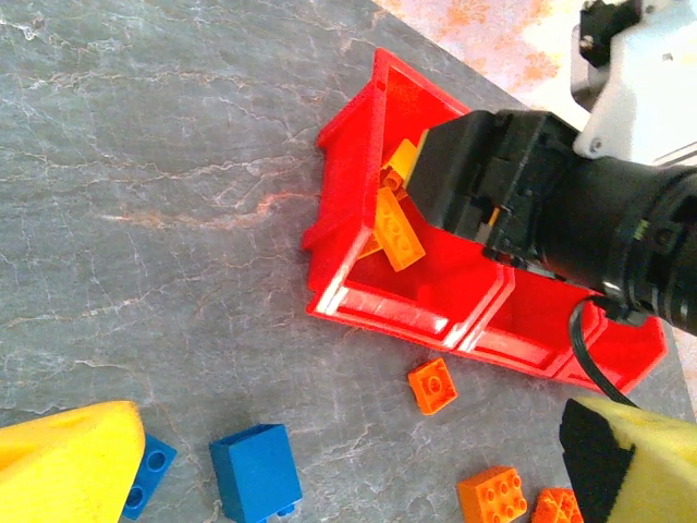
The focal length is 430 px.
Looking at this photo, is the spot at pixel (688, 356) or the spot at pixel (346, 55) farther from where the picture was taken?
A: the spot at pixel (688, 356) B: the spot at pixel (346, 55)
A: the spot at pixel (688, 356)
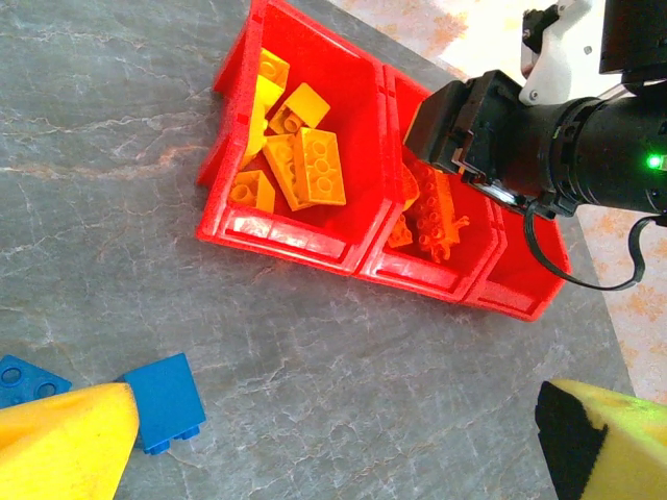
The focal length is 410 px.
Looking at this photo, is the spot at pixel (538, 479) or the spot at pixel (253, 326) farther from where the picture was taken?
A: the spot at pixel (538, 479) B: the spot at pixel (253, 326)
A: the spot at pixel (538, 479)
